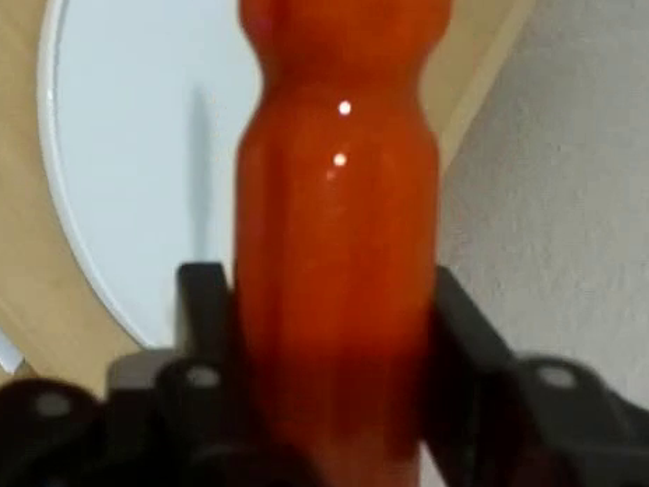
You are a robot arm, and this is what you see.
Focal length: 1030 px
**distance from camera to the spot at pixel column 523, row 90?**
32.6 inches

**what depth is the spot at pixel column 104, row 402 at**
5.0 inches

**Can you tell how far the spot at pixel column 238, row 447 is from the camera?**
4.1 inches

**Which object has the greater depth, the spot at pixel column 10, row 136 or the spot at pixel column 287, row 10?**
The spot at pixel column 10, row 136

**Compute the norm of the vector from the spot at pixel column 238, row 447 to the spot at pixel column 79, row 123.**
13.5 inches

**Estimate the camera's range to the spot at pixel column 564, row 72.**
32.3 inches

